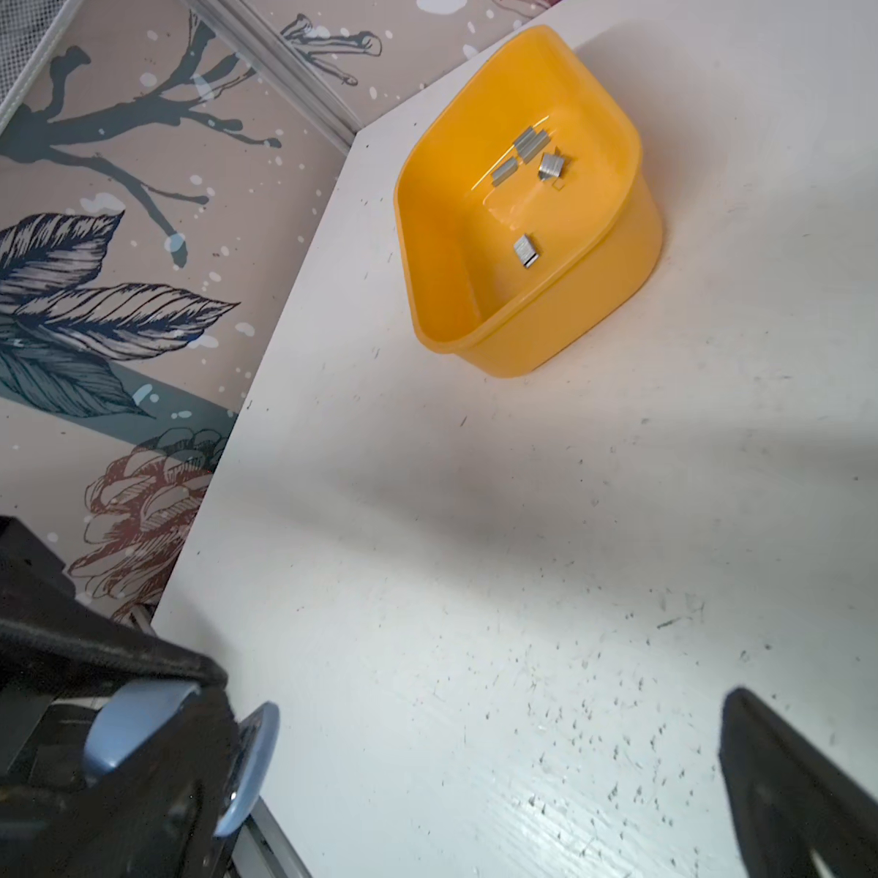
The gripper should point straight at the staples seen at column 554, row 167. How far must it move in each in-plane direction? Roughly is fine. Reply in plain English. Answer: I'd say 7 cm right and 9 cm up.
The gripper should point straight at the yellow tray seen at column 612, row 258. How far must it move in each in-plane direction? Roughly is fine. Reply in plain English. Answer: I'd say 8 cm right and 5 cm up.
How far should I advance the hand so its fingertips are level with the staples seen at column 554, row 167? Roughly is fine. Reply in plain English. Answer: About 36 cm along the axis.
